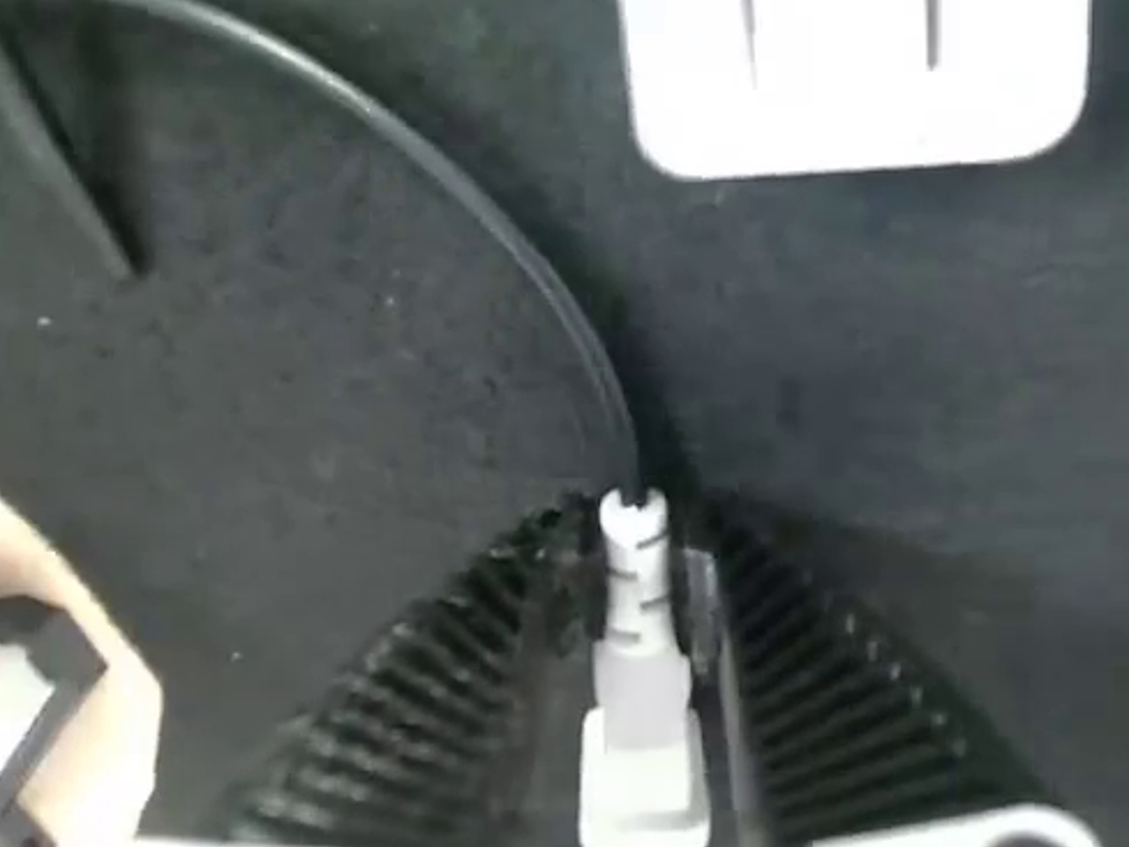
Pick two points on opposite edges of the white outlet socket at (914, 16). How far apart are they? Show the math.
True size: about 4.1 cm
Endpoints: (622, 16), (1088, 16)
Apparent size = 1088 - 622 = 466 px
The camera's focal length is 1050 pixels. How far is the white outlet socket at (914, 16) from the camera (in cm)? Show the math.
Depth = focal length * true size / apparent size = 1050 * 4.1 / 466 = 9.2 cm
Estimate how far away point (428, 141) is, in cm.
11.2
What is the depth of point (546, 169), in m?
0.112
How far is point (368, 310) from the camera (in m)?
0.125
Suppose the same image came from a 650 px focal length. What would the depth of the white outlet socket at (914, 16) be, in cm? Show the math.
Depth = focal length * true size / apparent size = 650 * 4.1 / 466 = 5.7 cm
